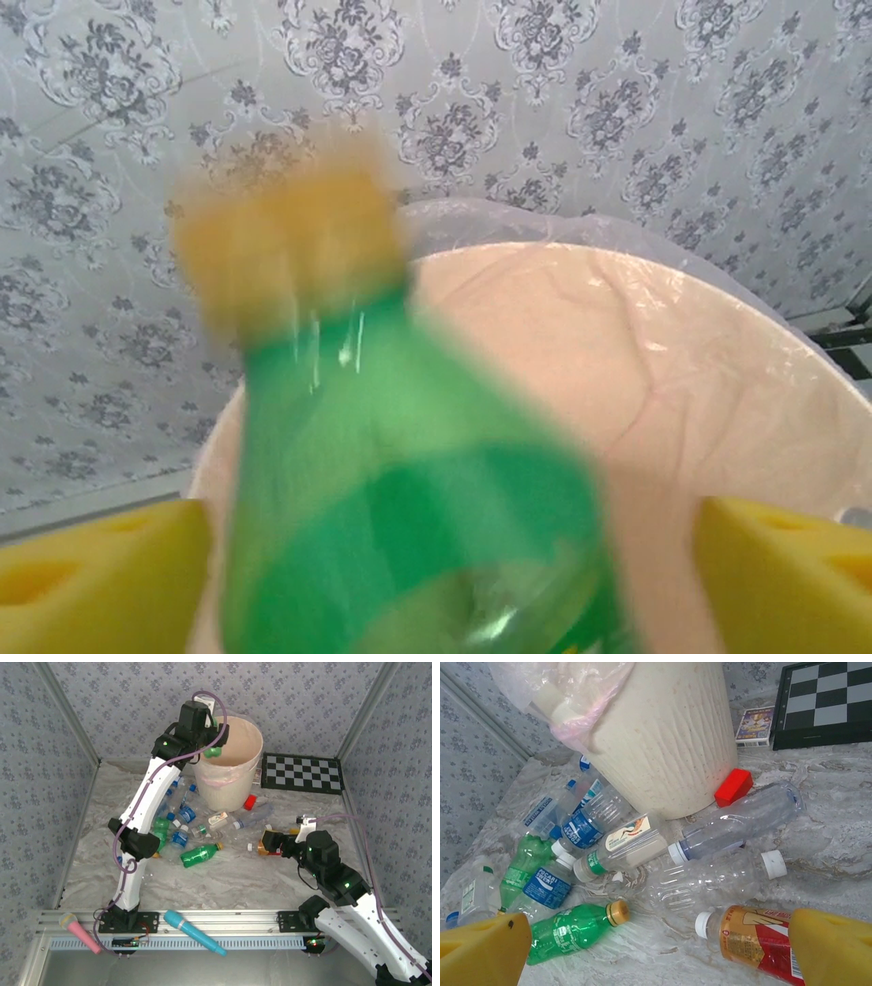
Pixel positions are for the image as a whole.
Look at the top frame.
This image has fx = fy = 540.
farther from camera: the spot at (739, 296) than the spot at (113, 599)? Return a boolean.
True

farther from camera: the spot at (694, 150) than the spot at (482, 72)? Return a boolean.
True

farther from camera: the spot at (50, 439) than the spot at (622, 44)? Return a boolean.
True

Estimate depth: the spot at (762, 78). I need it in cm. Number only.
37.2

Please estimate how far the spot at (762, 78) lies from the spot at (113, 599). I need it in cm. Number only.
45.6

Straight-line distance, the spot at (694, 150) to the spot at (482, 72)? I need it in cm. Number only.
19.3

